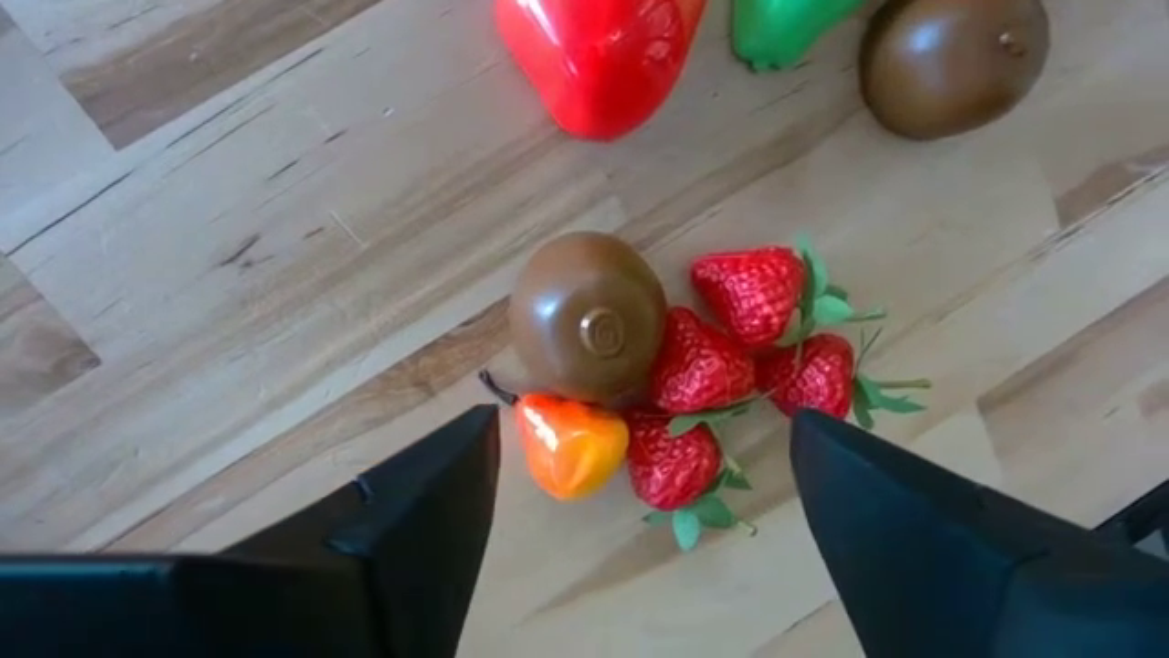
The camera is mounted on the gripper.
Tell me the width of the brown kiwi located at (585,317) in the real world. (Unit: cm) 4.4
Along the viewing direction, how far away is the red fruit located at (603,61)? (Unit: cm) 15.2
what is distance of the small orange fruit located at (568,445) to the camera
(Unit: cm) 17.3
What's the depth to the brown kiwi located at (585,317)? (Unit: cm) 16.2
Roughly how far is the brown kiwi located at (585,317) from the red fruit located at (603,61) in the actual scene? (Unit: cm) 6.7
